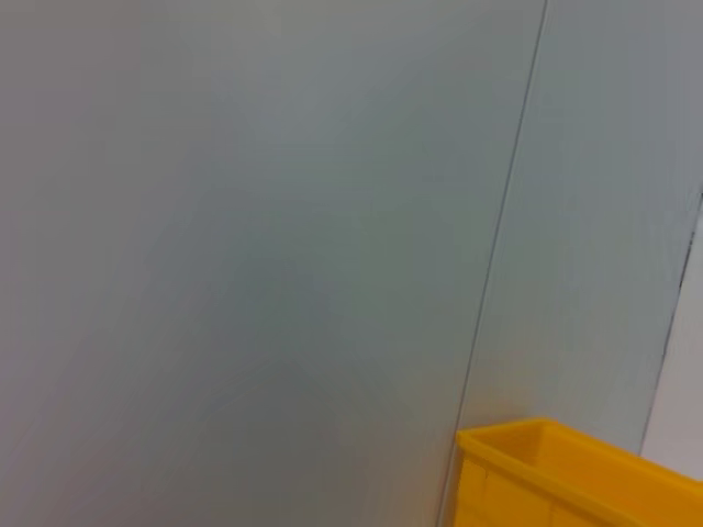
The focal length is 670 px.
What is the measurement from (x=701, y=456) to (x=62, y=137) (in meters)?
0.816

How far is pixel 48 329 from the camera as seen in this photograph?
34.5cm

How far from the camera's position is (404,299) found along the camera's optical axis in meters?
0.504

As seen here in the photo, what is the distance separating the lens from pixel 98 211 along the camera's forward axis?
13.72 inches

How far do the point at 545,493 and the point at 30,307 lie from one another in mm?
384

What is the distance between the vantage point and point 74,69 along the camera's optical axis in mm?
329

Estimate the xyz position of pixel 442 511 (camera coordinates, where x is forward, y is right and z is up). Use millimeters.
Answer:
(586, 85, -213)

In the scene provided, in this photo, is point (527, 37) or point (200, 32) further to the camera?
point (527, 37)

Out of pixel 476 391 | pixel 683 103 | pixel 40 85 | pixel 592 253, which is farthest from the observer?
pixel 683 103

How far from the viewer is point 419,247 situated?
0.504 metres

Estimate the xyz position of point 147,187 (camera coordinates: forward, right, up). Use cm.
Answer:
(36.2, -10.6, 4.3)

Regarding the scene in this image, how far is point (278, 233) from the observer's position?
42.0 cm

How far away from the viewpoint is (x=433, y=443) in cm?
56.2

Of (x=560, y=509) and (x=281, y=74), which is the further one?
(x=560, y=509)

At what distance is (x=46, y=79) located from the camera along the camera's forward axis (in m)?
0.322

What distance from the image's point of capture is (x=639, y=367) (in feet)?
2.659

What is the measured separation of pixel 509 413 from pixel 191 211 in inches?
15.22

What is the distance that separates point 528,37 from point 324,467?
0.371 m

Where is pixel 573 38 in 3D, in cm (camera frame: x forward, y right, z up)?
(58.1, 19.7, 19.6)

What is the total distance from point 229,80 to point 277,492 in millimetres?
273

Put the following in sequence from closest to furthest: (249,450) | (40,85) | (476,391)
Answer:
1. (40,85)
2. (249,450)
3. (476,391)

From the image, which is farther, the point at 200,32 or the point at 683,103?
the point at 683,103

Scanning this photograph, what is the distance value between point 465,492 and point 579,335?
0.726 feet
